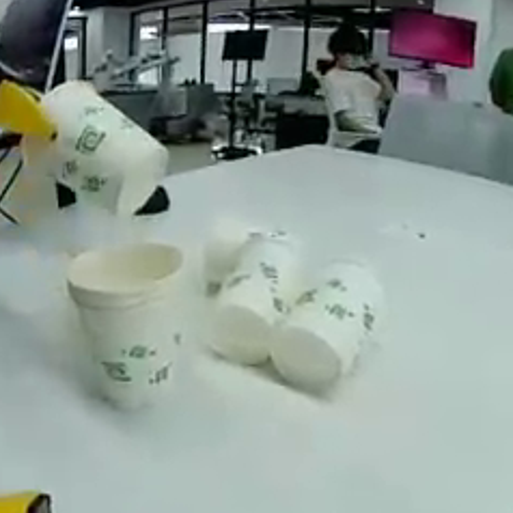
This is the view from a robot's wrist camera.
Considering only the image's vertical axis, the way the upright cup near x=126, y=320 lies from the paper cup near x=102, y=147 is down.
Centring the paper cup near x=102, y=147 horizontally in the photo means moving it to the right.
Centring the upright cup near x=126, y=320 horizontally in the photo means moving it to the right.
